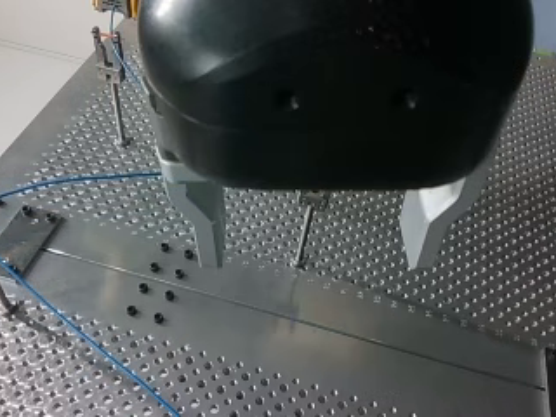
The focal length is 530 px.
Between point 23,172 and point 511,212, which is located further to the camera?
point 511,212

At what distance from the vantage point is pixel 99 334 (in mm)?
546

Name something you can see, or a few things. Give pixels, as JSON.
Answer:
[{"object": "glossy black domed housing", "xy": [336, 89]}]

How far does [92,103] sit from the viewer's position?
0.787 m

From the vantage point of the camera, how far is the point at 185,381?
1.708 feet

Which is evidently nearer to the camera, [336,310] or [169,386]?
[169,386]

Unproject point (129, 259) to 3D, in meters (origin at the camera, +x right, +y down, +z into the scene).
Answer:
(-0.172, 0.059, 0.610)

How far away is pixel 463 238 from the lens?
69.0 centimetres

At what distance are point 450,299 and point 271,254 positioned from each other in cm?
21.8

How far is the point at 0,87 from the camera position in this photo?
182.9 cm

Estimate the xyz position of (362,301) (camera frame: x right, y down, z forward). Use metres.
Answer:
(0.097, 0.107, 0.607)

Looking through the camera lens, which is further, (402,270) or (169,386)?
(402,270)

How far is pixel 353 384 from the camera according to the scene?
539 mm

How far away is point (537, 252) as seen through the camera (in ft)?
2.254

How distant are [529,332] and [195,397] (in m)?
0.380

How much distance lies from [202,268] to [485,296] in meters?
0.337

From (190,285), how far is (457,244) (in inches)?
13.57

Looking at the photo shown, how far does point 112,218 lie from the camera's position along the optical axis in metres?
0.647
